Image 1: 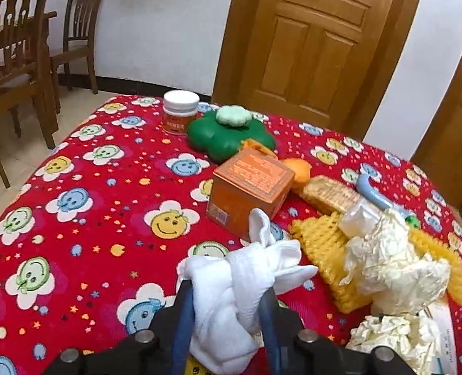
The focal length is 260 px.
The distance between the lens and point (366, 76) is one hundred thirty-four centimetres.
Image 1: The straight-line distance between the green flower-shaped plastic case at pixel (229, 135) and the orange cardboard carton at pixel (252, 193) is eleven centimetres.
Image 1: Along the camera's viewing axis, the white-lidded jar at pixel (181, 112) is twenty-seven centimetres out.
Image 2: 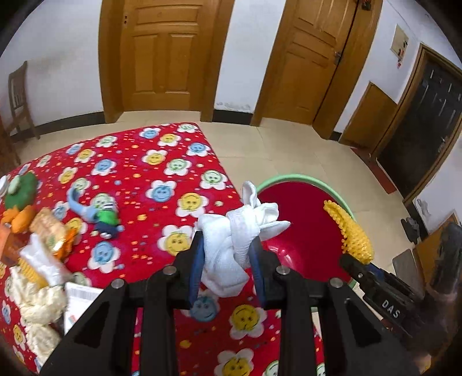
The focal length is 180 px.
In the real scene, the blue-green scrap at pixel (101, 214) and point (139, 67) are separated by one hundred fifty-six centimetres, point to point.
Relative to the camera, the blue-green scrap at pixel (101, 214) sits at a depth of sixteen centimetres.
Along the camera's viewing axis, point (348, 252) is sixteen centimetres out.
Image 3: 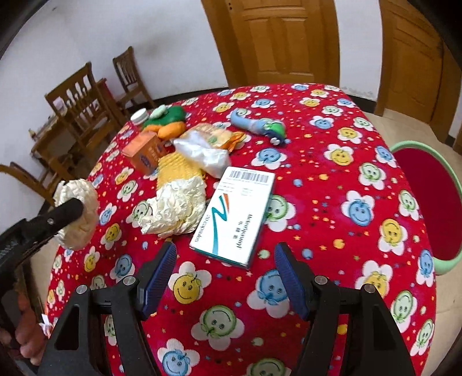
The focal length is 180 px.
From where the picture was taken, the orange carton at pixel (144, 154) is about twenty-two centimetres away.
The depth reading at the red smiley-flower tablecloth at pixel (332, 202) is fifteen centimetres.
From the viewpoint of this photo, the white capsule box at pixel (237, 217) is fourteen centimetres away.
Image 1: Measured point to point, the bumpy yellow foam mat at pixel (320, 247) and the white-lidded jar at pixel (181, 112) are twenty centimetres apart.
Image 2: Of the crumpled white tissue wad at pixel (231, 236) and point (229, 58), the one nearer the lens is the crumpled white tissue wad at pixel (231, 236).
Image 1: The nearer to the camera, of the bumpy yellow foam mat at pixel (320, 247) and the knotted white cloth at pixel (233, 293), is the knotted white cloth.
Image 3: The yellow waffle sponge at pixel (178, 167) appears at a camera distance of twenty-one centimetres.
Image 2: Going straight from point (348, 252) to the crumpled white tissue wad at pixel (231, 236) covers fifteen centimetres.
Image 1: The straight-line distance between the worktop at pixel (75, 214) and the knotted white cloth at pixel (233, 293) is fourteen centimetres.
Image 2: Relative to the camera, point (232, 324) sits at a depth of thirteen centimetres.
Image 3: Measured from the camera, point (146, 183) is twenty-three centimetres away.
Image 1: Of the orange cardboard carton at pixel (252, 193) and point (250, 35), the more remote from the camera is point (250, 35).
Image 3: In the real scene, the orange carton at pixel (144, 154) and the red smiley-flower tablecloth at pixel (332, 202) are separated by twenty-four centimetres, point to point.
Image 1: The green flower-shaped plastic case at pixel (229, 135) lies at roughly twenty-five centimetres from the camera.
